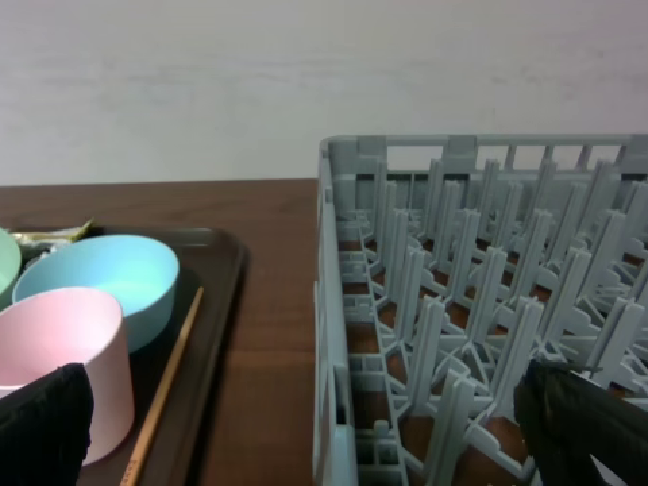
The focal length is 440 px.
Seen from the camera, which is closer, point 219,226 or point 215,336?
point 215,336

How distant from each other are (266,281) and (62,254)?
17.5 cm

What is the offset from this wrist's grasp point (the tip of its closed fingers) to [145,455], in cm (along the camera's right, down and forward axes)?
(-10.0, 9.2, 15.9)

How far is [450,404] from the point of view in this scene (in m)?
0.202

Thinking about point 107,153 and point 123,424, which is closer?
point 123,424

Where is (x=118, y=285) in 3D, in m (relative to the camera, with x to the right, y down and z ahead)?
(-0.181, 0.037, 0.373)

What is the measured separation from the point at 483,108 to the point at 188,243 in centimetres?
41.4

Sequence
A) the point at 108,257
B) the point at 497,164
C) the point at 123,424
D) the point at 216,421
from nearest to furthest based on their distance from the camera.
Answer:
the point at 123,424
the point at 216,421
the point at 108,257
the point at 497,164

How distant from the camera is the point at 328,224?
11.83 inches

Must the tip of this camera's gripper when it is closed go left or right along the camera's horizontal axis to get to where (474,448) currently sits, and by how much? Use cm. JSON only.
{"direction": "right", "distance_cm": 9.5}

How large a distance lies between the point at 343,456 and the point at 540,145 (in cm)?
41.9

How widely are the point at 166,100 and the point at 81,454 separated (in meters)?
0.533

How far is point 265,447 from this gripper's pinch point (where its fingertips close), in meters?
0.195

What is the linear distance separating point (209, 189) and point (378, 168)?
0.792ft

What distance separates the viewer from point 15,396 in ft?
0.242

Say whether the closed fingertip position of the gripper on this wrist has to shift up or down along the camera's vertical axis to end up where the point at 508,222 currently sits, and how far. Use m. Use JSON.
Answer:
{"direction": "up", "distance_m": 0.055}

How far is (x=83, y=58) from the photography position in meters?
0.513

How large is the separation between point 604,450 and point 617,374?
280 mm

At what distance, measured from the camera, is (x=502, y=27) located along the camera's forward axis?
53.5cm

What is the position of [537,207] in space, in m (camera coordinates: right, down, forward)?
(0.220, -0.037, 0.465)

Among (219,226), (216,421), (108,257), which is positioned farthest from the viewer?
(219,226)

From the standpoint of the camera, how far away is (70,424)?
85mm

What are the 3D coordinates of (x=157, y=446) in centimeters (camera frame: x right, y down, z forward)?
(-10.1, 12.3, 25.9)

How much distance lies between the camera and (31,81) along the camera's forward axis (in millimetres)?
522

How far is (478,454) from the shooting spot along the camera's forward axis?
261mm

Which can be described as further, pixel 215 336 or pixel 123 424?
pixel 215 336

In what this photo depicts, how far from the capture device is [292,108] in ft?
1.852
